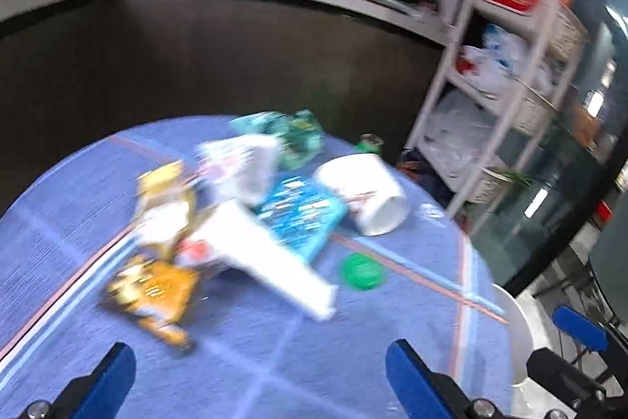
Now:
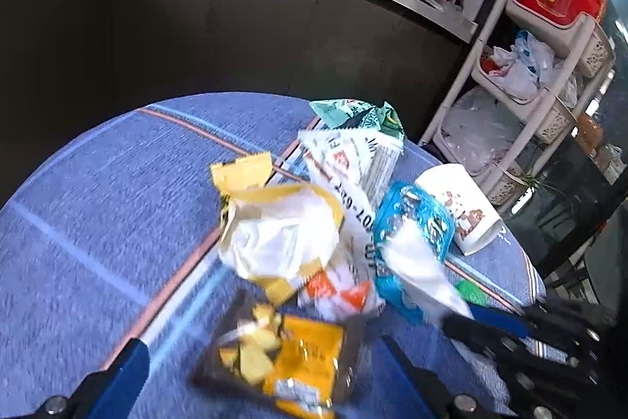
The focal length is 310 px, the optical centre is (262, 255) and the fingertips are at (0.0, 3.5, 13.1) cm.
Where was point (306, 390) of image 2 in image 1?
[161, 312]
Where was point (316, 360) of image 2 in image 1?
[169, 293]
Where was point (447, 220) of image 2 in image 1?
[332, 201]
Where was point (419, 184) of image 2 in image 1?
[317, 175]
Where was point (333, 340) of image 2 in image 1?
[184, 281]
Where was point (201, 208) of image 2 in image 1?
[133, 204]
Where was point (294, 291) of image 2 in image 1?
[170, 252]
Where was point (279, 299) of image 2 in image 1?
[164, 259]
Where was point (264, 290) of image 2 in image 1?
[156, 252]
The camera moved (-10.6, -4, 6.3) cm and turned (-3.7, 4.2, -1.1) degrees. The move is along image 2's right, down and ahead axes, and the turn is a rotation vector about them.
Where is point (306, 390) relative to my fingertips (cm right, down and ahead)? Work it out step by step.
Match in image 1: (161, 312)
Lens distortion: small
With the camera's turn undone = (161, 312) rotated by (3.7, -4.2, 1.1) degrees = (135, 291)
Parallax in x = 135 - 306 = -171 px
Pixels from centre = 135 - 262 = -127 px
Depth = (focal length * move right - pixels from centre * move ahead) / parallax = (310 * (-10.6) - (-127) * 6.3) / (-171) = (-3286 - (-800.1)) / (-171) = -2485.9 / (-171) = 14.5 cm
Right of the camera: about 2.2 cm
Down from the camera: about 6.8 cm
Offset = (right, down, depth) - fingertips = (2.2, 6.8, 14.5) - (0.0, 3.5, 13.1) = (2.2, 3.3, 1.4) cm
Between the fingers? no
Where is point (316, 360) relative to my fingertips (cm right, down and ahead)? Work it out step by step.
Match in image 1: (169, 293)
Lens distortion: small
With the camera's turn undone = (169, 293) rotated by (3.7, -4.2, 1.1) degrees = (144, 271)
Parallax in x = 144 - 316 = -172 px
Pixels from centre = 144 - 262 = -118 px
Depth = (focal length * move right - pixels from centre * move ahead) / parallax = (310 * (-10.6) - (-118) * 6.3) / (-172) = (-3286 - (-743.4)) / (-172) = -2542.6 / (-172) = 14.8 cm
Right of the camera: about 2.7 cm
Down from the camera: about 5.3 cm
Offset = (right, down, depth) - fingertips = (2.7, 5.3, 14.8) - (0.0, 3.5, 13.1) = (2.7, 1.8, 1.7) cm
Between the fingers? no
